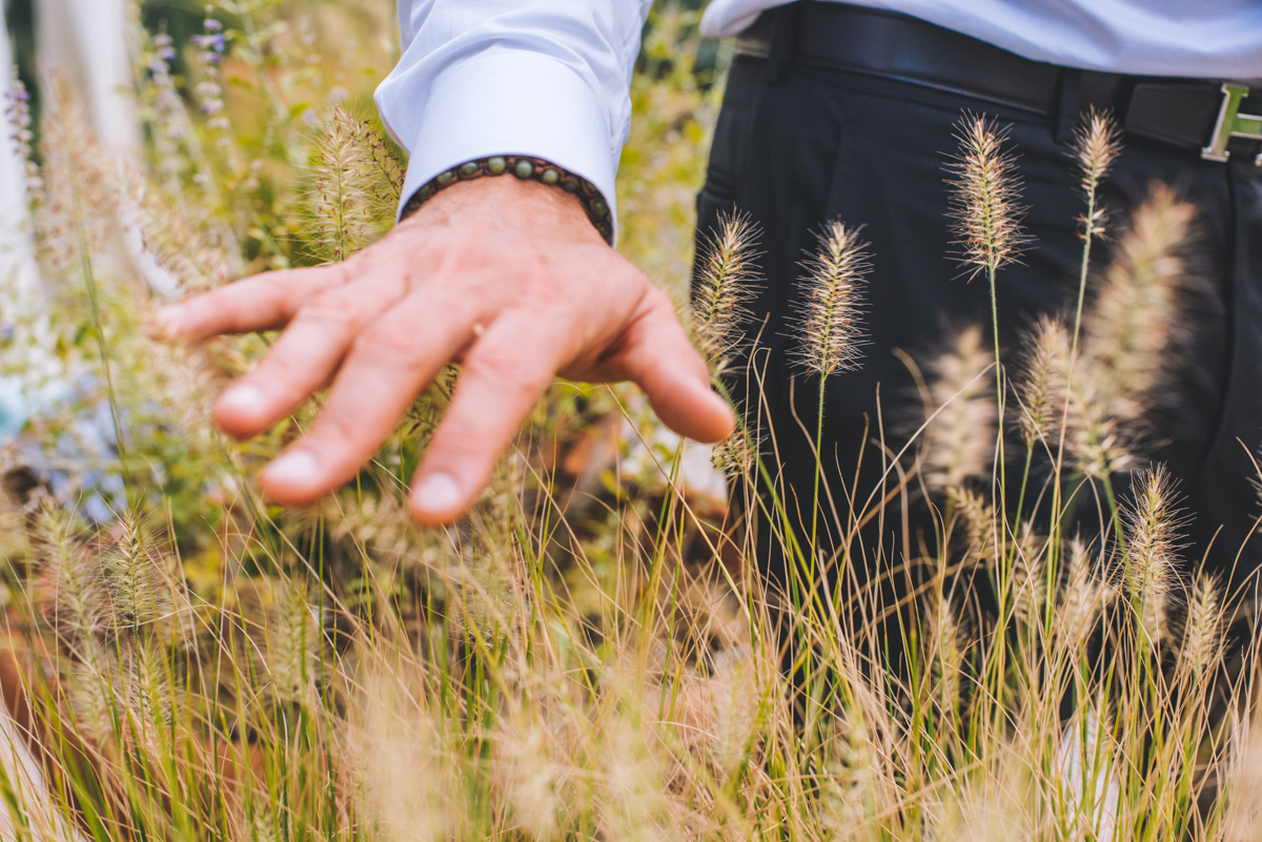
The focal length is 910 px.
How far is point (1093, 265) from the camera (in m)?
0.532
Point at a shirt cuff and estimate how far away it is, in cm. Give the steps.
Pixel: (511, 120)
Opposite edges: (415, 118), (607, 125)
Size in the image = sqrt((607 - 415)^2 + (125 - 118)^2) = 192 px
True size ≈ 7.9 cm
Depth = focal length * true size / size in the image = 910 * 7.9 / 192 = 37.4 cm
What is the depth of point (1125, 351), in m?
0.438
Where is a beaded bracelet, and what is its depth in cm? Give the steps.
Pixel: (523, 172)
Opposite edges: (431, 178), (604, 198)
Size in the image = sqrt((604 - 431)^2 + (198 - 178)^2) = 174 px
True size ≈ 6.7 cm
Depth = focal length * true size / size in the image = 910 * 6.7 / 174 = 35.0 cm
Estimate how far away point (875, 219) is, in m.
0.535
